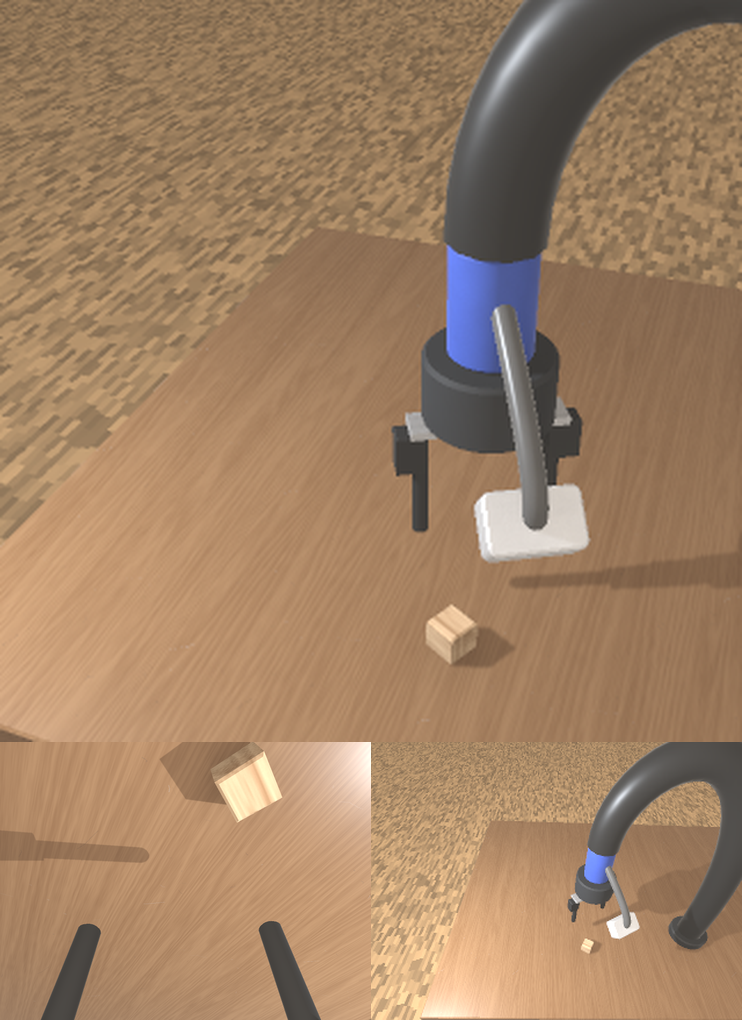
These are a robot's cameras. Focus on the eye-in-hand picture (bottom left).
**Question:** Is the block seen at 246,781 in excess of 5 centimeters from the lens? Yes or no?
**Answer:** yes

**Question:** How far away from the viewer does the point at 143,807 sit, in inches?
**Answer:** 5 inches, roughly.

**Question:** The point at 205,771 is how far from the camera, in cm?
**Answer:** Roughly 13 centimeters.

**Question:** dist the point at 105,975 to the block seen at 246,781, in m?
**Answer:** I get 0.23 meters.

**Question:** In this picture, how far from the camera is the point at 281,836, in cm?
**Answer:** 15 centimeters from the camera.

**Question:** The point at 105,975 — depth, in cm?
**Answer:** About 25 centimeters from the camera.

